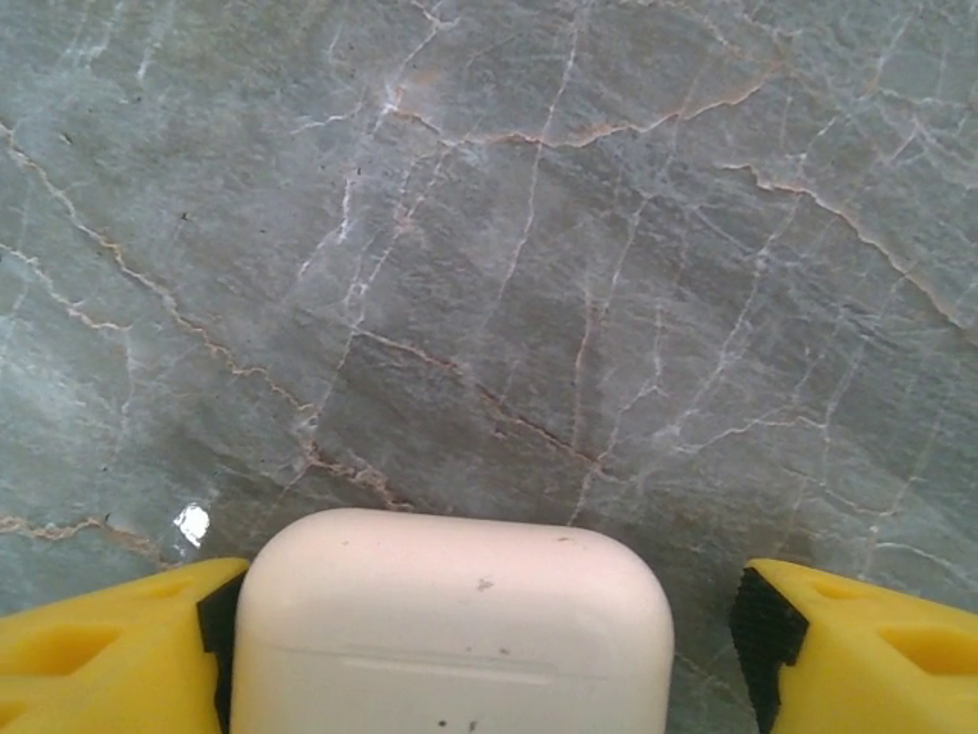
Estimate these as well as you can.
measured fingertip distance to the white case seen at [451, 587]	24 mm.
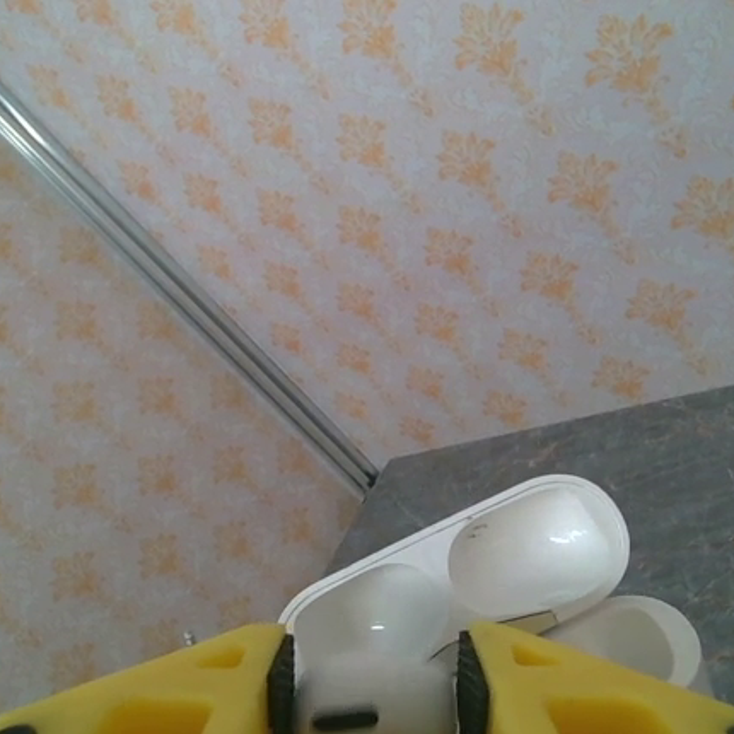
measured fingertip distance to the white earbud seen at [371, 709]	11 mm.
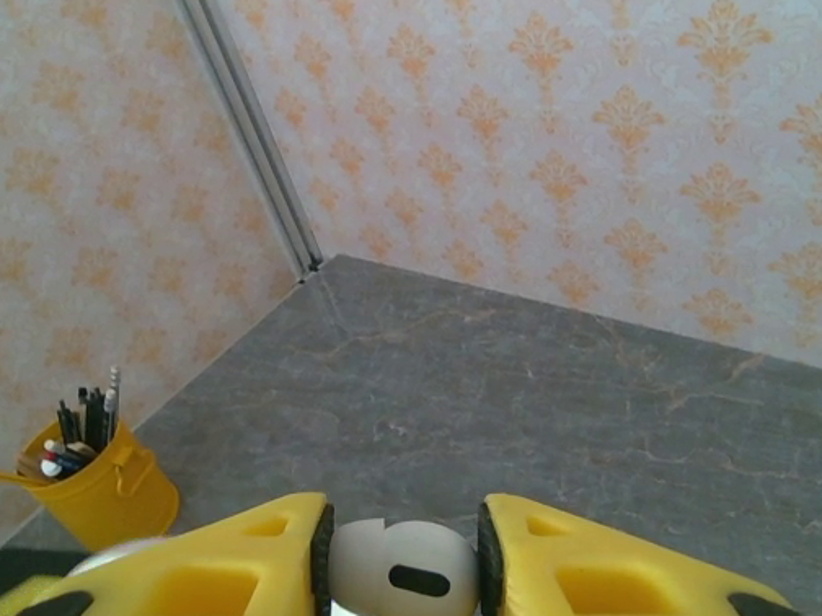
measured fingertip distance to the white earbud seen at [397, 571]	9 mm.
